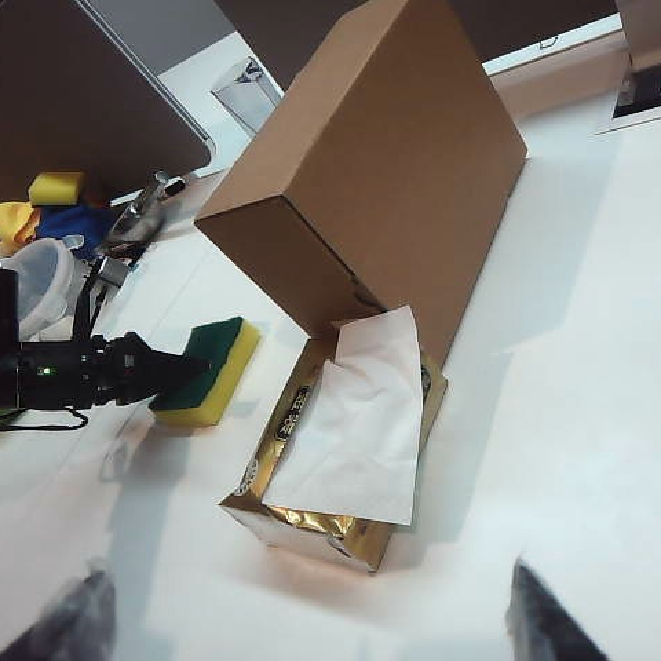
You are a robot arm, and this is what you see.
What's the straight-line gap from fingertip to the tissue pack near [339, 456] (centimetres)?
About 26.5 cm straight-line.
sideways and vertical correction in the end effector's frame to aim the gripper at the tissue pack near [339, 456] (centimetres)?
The gripper should go 1.5 cm left and 16.8 cm down.
